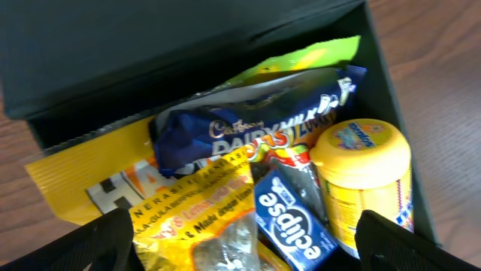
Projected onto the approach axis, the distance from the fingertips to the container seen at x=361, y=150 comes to 5.3cm.
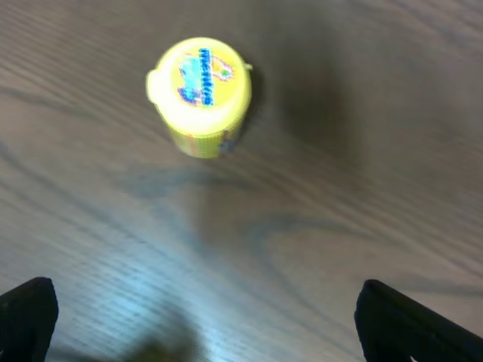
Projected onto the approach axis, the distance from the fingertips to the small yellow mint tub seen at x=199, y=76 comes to 11.4cm.
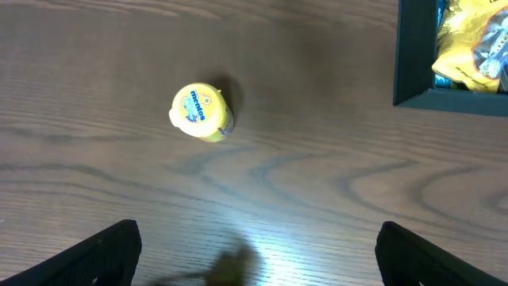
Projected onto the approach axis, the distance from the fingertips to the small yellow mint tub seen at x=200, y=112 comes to 17.9cm.
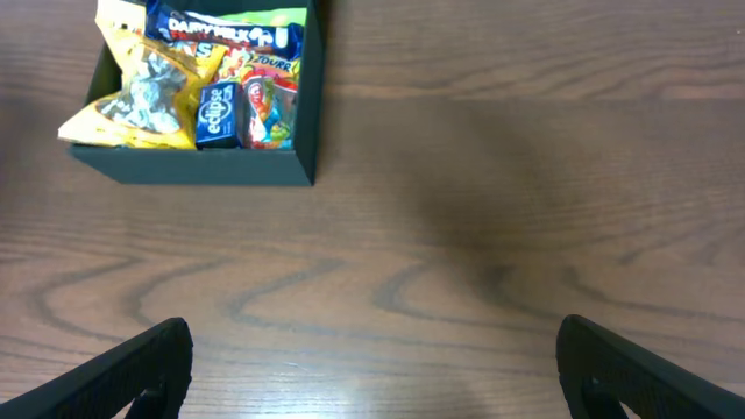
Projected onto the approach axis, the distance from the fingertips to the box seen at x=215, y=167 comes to 25.1cm.
